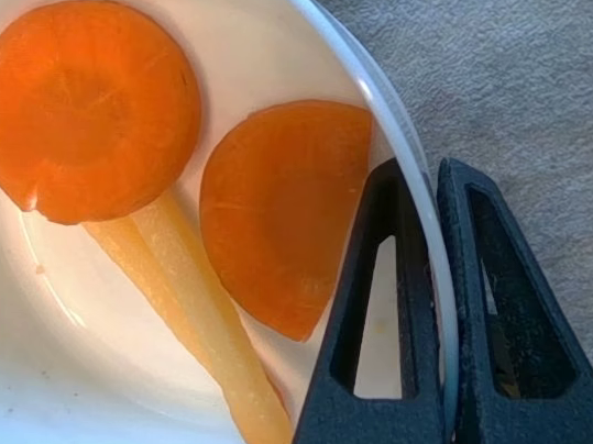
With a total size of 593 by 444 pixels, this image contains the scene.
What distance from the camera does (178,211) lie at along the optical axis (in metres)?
0.144

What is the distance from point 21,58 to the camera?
0.453 ft

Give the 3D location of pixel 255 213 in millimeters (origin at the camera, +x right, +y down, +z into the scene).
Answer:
(-7, -2, 137)

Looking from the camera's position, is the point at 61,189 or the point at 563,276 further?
the point at 563,276

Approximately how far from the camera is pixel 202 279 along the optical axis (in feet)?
0.472

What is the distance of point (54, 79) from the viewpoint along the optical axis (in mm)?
137

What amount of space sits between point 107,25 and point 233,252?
48 millimetres

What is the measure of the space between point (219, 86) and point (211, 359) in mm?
54

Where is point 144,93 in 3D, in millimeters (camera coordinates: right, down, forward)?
(-28, -24, 137)

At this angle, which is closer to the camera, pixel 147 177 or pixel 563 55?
pixel 147 177

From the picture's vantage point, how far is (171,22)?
136 mm

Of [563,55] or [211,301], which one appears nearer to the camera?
[211,301]

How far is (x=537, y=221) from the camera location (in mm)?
755

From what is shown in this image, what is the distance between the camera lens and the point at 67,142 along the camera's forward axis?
0.455ft

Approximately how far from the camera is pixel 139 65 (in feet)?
0.446

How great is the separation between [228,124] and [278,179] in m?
0.016

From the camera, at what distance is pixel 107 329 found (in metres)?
0.167

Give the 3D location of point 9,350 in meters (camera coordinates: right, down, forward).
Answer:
(-0.061, 0.027, 0.160)

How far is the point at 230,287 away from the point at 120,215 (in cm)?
2.6

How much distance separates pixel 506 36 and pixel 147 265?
64.7 centimetres
